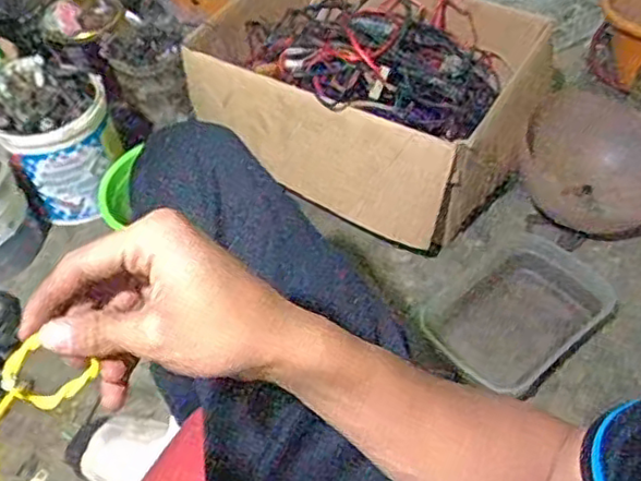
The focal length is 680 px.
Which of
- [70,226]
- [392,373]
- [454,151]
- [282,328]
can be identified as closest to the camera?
[282,328]

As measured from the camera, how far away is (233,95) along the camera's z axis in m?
1.058

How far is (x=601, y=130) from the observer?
3.477 feet

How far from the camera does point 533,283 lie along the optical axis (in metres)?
0.970

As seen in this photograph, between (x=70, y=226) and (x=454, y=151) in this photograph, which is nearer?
(x=454, y=151)

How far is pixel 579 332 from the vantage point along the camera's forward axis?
930 millimetres

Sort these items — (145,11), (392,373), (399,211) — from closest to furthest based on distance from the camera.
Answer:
(392,373) → (399,211) → (145,11)

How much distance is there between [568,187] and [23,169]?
84.1cm

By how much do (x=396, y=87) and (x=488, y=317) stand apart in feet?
1.178

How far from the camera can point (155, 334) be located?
306 millimetres

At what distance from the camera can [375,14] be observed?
1.032 metres

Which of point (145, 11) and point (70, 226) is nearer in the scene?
point (70, 226)

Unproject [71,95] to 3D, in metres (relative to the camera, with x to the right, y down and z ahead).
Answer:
(-0.377, -0.220, 1.050)

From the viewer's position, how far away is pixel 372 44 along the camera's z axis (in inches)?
39.32

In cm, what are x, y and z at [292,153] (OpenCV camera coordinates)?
(-4.1, -12.9, 100.8)

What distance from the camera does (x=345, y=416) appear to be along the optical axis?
37.4cm

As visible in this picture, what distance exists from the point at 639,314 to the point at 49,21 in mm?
1134

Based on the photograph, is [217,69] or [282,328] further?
[217,69]

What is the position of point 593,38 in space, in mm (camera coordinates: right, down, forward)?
(507, -375, 1234)

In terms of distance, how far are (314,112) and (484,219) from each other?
0.320 meters

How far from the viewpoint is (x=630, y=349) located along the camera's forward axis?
91.4 cm

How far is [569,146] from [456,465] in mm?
790

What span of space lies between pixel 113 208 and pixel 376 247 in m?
0.401
